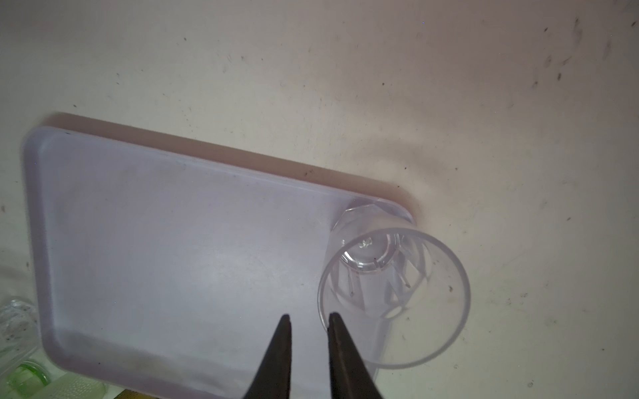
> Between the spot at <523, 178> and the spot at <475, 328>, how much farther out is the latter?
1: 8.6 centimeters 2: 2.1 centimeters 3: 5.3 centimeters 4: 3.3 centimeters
4: 3.3 centimeters
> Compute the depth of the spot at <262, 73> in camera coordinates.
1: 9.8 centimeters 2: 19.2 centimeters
2: 19.2 centimeters
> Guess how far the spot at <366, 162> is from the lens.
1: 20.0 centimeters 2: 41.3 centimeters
1: 20.0 centimeters
